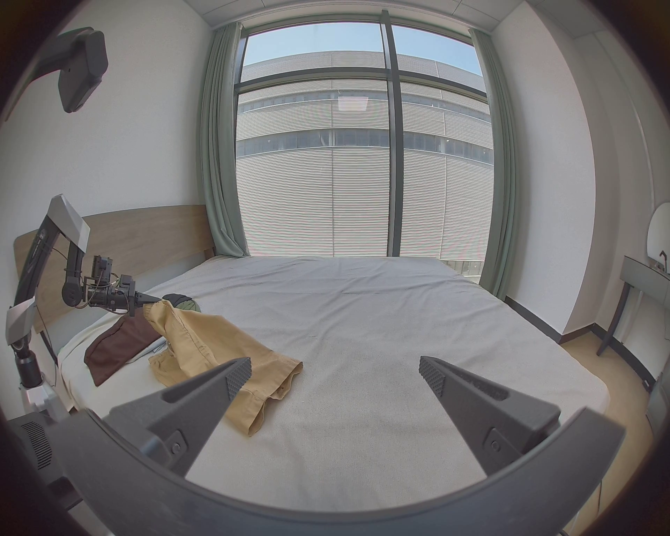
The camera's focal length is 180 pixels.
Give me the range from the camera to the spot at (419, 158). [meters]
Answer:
1.25 meters
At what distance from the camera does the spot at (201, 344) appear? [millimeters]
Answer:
360 millimeters
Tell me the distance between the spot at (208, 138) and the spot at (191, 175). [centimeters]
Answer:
35 centimeters
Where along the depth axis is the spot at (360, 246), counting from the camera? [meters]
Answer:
1.57 meters
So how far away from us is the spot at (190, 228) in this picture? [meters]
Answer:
1.18 meters
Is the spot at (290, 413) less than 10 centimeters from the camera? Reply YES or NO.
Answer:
NO
